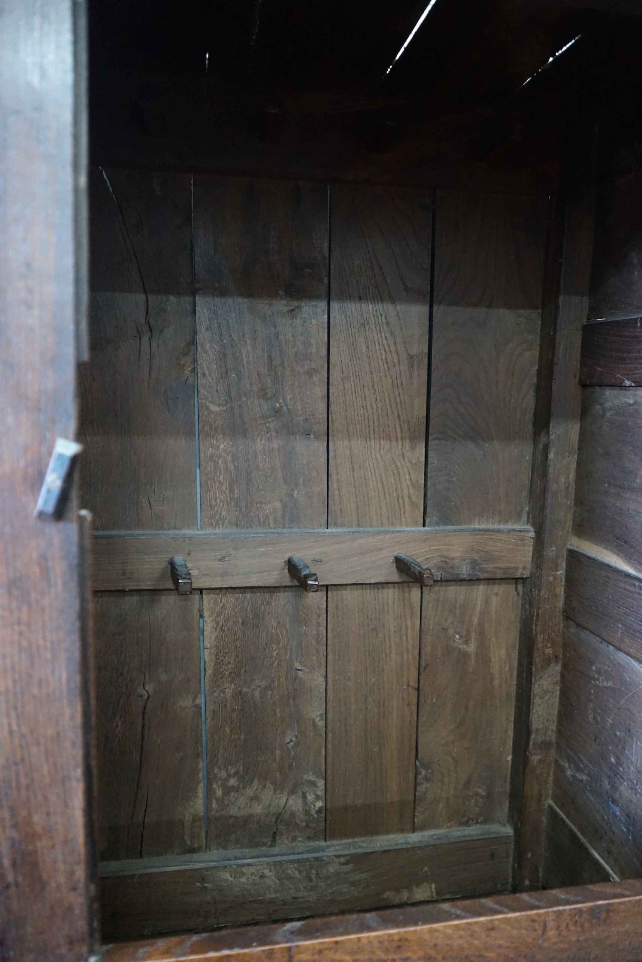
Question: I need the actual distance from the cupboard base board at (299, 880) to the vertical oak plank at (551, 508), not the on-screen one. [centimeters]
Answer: 77.1 centimeters

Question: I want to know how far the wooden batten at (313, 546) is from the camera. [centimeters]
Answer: 142.1 centimeters

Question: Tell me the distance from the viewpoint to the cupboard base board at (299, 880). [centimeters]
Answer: 148.2 centimeters

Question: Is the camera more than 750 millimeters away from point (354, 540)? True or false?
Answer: True

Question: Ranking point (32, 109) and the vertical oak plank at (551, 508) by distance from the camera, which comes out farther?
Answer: The vertical oak plank at (551, 508)

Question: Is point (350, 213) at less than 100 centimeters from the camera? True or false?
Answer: False

